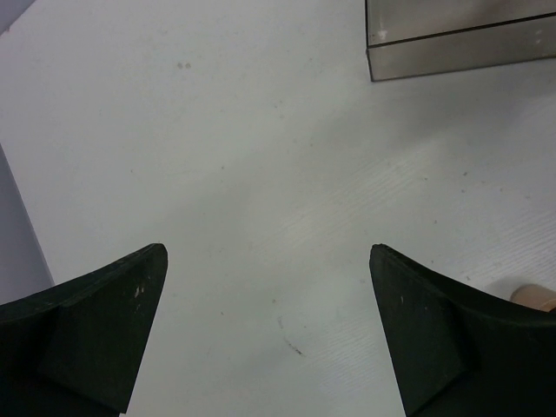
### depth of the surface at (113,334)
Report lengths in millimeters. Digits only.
103

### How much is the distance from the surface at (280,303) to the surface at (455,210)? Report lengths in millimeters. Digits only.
188

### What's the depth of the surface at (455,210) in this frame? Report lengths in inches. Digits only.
11.8

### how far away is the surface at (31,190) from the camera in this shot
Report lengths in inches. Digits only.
18.1

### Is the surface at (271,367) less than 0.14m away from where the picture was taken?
no

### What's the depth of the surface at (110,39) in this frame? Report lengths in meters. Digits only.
0.430

